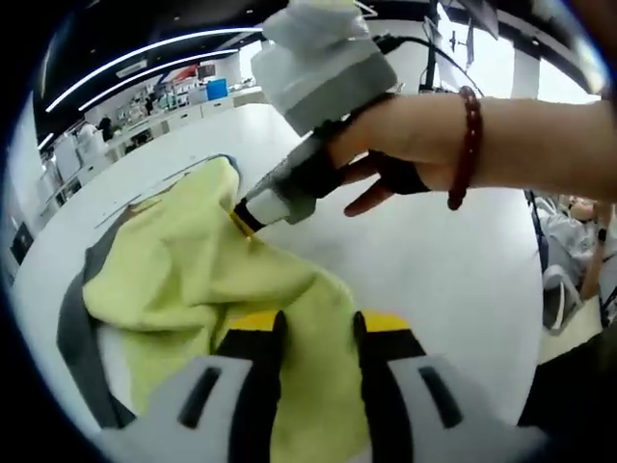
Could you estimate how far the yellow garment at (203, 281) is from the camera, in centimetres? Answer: That's 11 centimetres.
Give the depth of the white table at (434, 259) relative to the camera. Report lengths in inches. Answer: About 6 inches.
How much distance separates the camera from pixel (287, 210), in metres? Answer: 0.12 metres.
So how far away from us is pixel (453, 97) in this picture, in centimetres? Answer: The depth is 7 centimetres.
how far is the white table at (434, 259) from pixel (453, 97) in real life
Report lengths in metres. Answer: Somewhere around 0.14 metres.
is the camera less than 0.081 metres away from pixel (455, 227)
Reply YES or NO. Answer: NO
